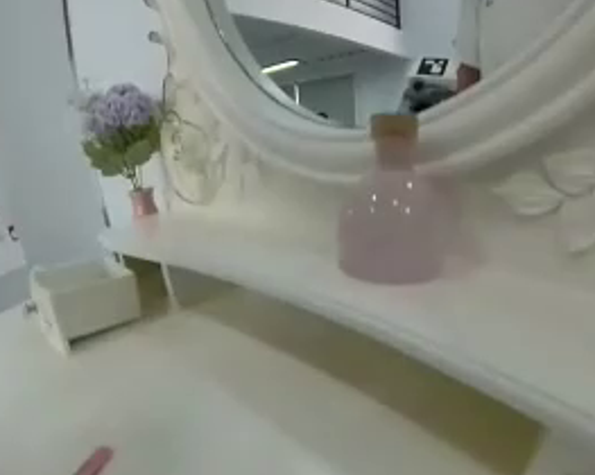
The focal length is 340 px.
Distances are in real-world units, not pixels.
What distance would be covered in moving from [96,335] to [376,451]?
34.5 centimetres

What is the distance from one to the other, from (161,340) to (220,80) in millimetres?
288

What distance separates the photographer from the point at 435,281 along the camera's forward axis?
219 mm

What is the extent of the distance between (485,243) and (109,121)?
17.84 inches

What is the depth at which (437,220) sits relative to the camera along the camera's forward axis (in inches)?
8.87

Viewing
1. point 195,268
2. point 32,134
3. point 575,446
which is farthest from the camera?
point 32,134

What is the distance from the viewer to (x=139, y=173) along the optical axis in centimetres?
56.0

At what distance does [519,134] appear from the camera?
202mm

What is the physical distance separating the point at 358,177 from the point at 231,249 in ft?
0.420

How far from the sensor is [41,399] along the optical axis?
252 mm

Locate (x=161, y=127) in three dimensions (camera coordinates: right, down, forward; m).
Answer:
(-0.193, -0.166, 0.494)

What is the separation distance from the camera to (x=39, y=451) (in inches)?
7.53

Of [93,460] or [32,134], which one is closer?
[93,460]

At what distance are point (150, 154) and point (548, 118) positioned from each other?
518 mm

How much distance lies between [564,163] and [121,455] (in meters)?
0.355

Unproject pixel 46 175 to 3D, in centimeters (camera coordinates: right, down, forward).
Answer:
(-64.1, -19.6, 80.1)

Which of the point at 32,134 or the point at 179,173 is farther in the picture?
the point at 32,134

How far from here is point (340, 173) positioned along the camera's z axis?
29.9cm

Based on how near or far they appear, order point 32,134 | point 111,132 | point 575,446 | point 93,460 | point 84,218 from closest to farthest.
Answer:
point 575,446 → point 93,460 → point 111,132 → point 32,134 → point 84,218

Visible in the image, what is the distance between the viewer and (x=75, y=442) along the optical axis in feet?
0.662

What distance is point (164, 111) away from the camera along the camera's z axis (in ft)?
1.571

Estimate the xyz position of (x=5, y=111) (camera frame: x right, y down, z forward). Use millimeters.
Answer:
(-697, -356, 711)
